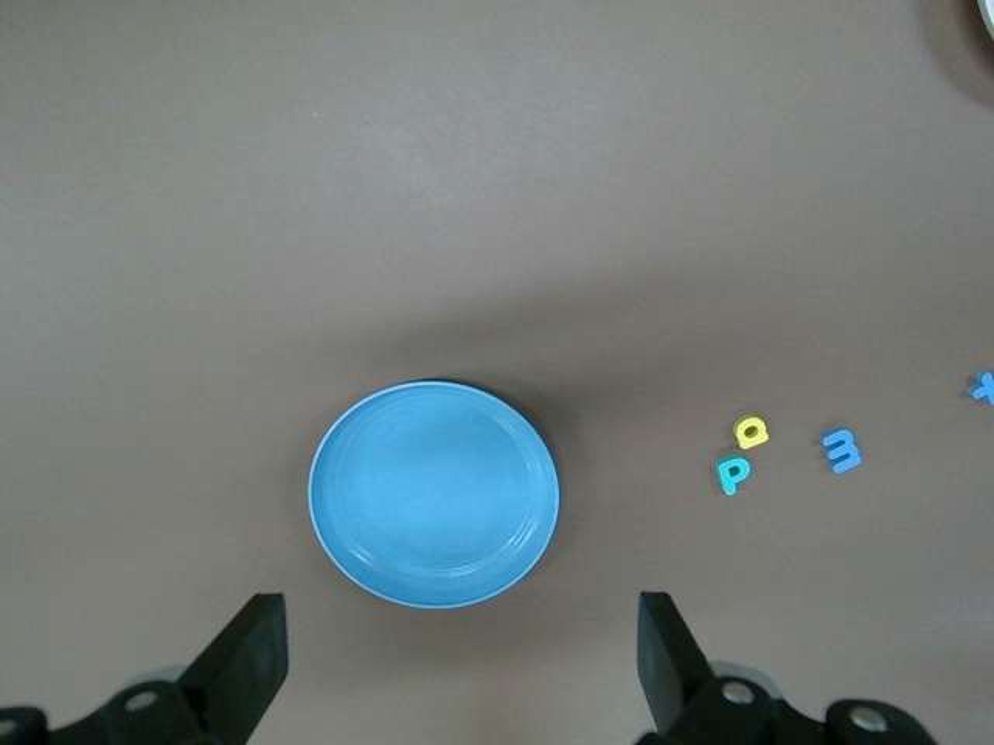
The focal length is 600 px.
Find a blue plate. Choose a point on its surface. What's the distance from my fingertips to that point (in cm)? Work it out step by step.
Where the fingertips would meet: pixel (464, 606), depth ≈ 16.4 cm
Blue plate: pixel (437, 485), depth ≈ 49.2 cm
Ahead = object depth - fingertip depth = 49.2 - 16.4 = 32.8 cm
Right of the fingertips ≈ -4.2 cm
Down from the fingertips ≈ 2.4 cm
Distance = sqrt(ahead^2 + right^2 + down^2) = sqrt(32.8^2 + (-4.2)^2 + 2.4^2) = 33.2 cm
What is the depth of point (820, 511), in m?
0.51
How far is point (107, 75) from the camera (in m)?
0.41
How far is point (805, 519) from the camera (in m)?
0.51
